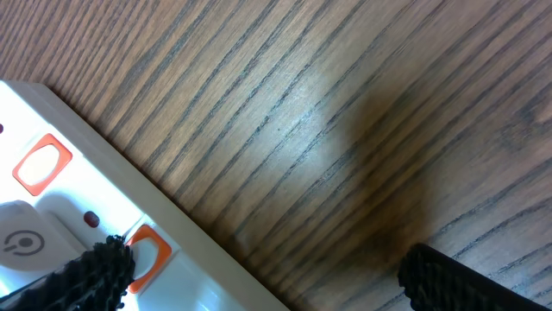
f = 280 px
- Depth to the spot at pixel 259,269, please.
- 11.7 cm
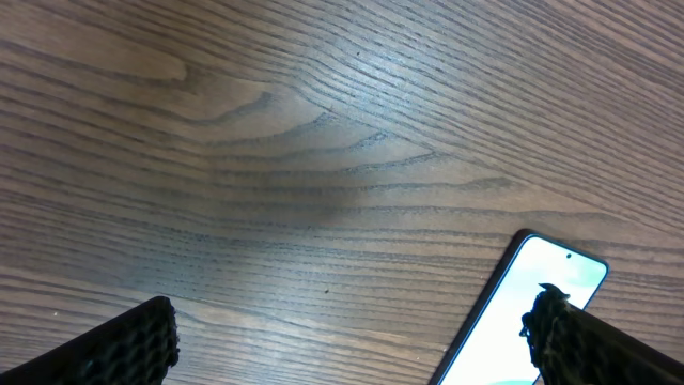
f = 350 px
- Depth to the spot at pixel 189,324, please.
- 20.0 cm
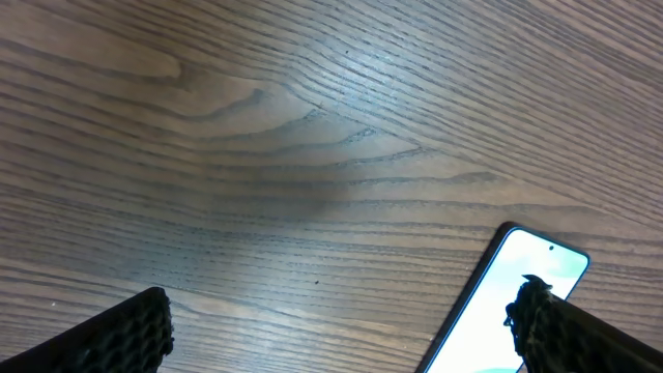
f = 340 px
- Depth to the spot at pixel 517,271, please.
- 22.5 cm
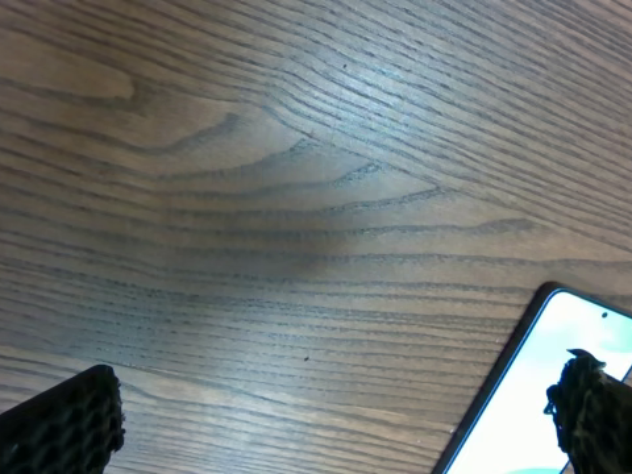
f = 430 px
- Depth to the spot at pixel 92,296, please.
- 18.6 cm
